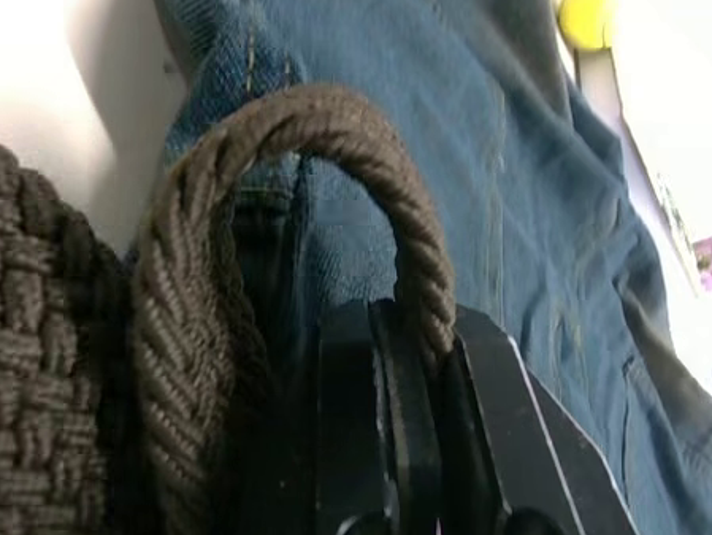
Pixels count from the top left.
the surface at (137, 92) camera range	106 millimetres
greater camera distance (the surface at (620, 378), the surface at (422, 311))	the surface at (620, 378)
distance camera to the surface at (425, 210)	77 millimetres
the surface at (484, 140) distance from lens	237 millimetres
